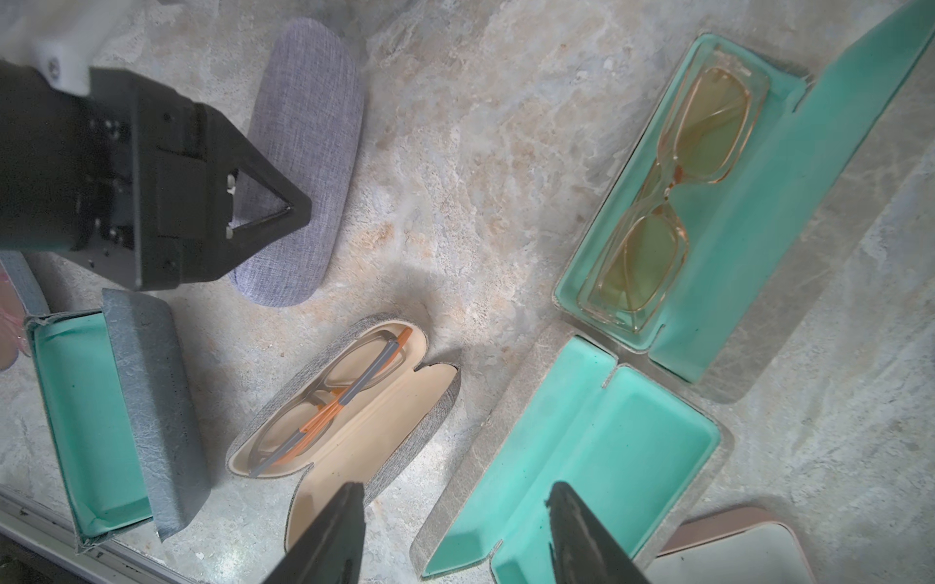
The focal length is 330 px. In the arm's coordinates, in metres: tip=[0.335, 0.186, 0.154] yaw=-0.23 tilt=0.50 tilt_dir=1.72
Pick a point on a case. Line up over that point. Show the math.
Case: pixel (387, 422)
Going straight down, the gripper lands at: (496, 380)
Gap right in the picture ≈ -0.081 m
Gap up in the picture ≈ -0.032 m
Picture right, in the arm's axes = (cos(yaw), sin(yaw)) = (cos(-0.23), sin(-0.23)) = (0.974, -0.228)
Picture up, in the arm's axes = (-sin(yaw), cos(yaw)) = (0.228, 0.974)
Move = gap right · picture right + gap up · picture up = -0.081 · (0.974, -0.228) + (-0.032) · (0.228, 0.974) = (-0.086, -0.013) m
New position = tip + move = (0.335, 0.186) + (-0.086, -0.013) = (0.249, 0.173) m
Distance to move = √((-0.086)² + (-0.013)²) = 0.087 m
Lined up to begin with (within 0.02 m)? 0.087 ≥ 0.02, so no
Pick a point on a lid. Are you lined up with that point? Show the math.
Lid: pixel (745, 215)
Going straight down, the gripper lands at: (496, 380)
Gap right in the picture ≈ 0.129 m
Gap up in the picture ≈ 0.094 m
Picture right, in the arm's axes = (cos(yaw), sin(yaw)) = (cos(-0.23), sin(-0.23)) = (0.974, -0.228)
Picture up, in the arm's axes = (-sin(yaw), cos(yaw)) = (0.228, 0.974)
Move = gap right · picture right + gap up · picture up = 0.129 · (0.974, -0.228) + 0.094 · (0.228, 0.974) = (0.147, 0.062) m
New position = tip + move = (0.335, 0.186) + (0.147, 0.062) = (0.482, 0.248) m
Distance to move = √(0.147² + 0.062²) = 0.160 m
Lined up (within 0.02 m)? 0.160 ≥ 0.02, so no
